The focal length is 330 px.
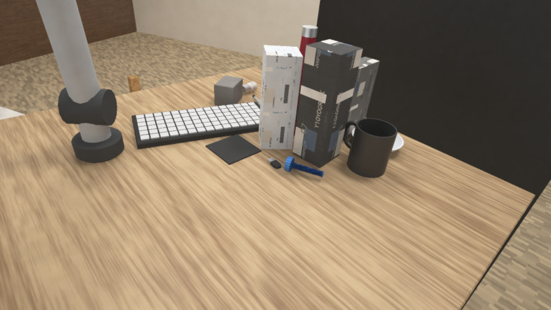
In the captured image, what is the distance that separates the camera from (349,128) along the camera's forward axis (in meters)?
0.730

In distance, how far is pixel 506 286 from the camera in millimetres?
1518

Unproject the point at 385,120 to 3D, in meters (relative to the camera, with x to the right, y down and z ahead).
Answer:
(0.396, -0.125, 1.165)

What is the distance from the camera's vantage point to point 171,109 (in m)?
0.805

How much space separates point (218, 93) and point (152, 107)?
0.546ft

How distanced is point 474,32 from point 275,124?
64.1 cm

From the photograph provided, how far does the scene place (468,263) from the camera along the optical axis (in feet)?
1.540

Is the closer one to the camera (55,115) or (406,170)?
(406,170)

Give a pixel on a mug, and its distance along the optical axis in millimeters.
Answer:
[369, 147], 593 millimeters

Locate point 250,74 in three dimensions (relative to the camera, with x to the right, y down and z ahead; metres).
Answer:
(-0.081, -0.263, 1.058)

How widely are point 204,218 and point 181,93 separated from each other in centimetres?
48.8

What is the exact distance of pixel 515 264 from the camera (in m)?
1.634

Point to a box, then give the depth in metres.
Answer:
(325, 99), 0.570 metres

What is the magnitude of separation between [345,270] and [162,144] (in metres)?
0.431

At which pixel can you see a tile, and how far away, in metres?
(233, 149), 0.669 metres

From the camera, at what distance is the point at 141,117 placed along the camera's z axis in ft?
2.365

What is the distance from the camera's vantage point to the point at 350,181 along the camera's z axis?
2.012ft

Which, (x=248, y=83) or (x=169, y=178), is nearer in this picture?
(x=169, y=178)

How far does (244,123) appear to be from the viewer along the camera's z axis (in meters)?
0.734

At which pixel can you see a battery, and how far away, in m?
(249, 88), 0.907 m

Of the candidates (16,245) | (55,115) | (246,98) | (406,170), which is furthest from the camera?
(246,98)
